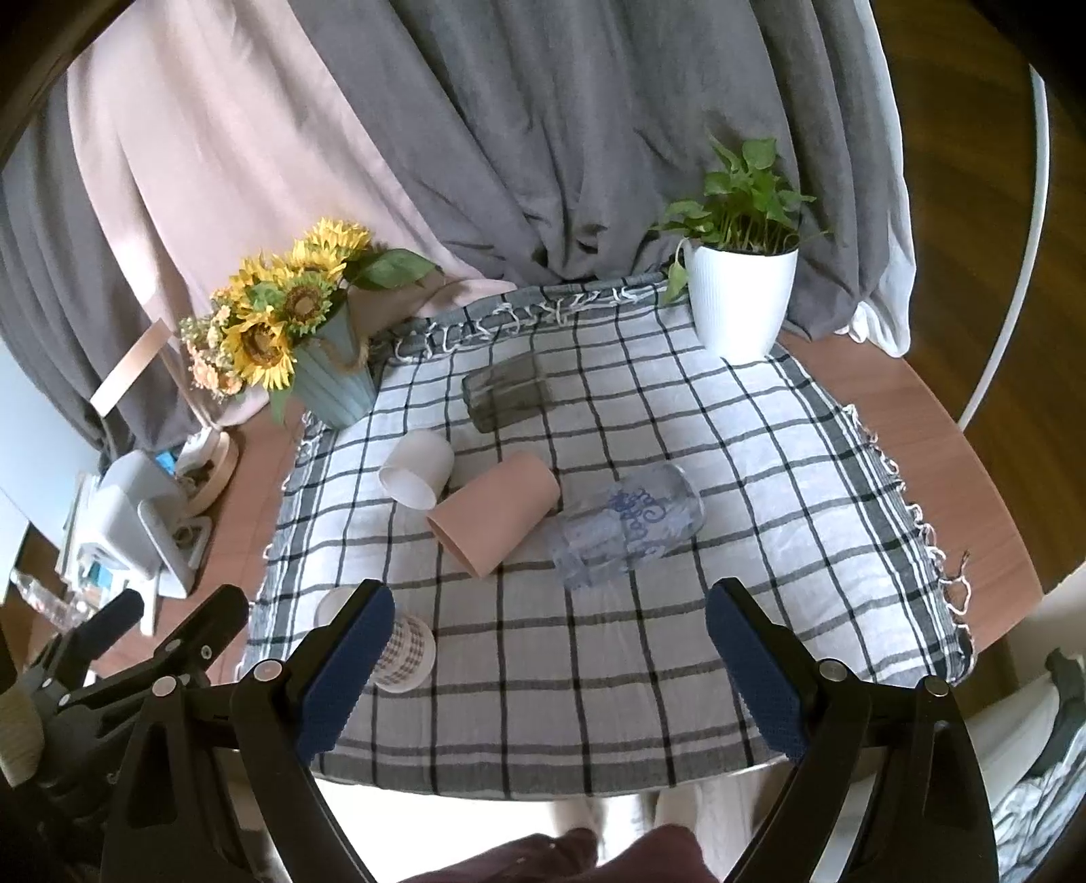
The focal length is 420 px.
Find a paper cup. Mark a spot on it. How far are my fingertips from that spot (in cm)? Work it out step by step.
Where the fingertips would meet: at (552, 582), depth ≈ 12.9 cm
Paper cup: at (416, 470), depth ≈ 39.1 cm
Forward = object depth − fingertip depth = 39.1 − 12.9 = 26.2 cm
Right of the fingertips ≈ -12.9 cm
Down from the fingertips ≈ -3.3 cm
Straight-line distance = √(forward² + right² + down²) = √(26.2² + (-12.9)² + (-3.3)²) = 29.4 cm
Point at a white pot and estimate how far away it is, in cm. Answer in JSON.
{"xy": [740, 295], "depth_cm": 40.6}
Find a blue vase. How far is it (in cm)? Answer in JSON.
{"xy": [337, 388], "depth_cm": 50.7}
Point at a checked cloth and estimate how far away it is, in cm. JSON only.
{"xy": [552, 691], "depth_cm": 29.3}
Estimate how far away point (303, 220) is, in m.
0.454
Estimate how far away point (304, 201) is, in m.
0.428
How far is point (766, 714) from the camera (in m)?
0.069
